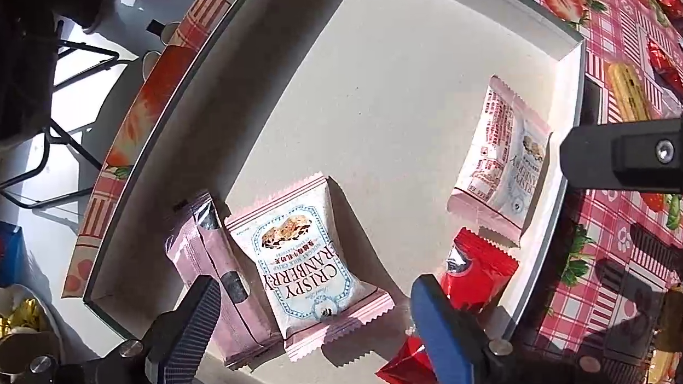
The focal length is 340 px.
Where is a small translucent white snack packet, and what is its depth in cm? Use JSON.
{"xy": [318, 301], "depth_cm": 15.0}
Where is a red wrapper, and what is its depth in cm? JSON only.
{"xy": [479, 269], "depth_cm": 15.4}
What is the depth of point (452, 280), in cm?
15.5
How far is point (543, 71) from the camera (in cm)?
18.2
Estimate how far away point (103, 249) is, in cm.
14.9
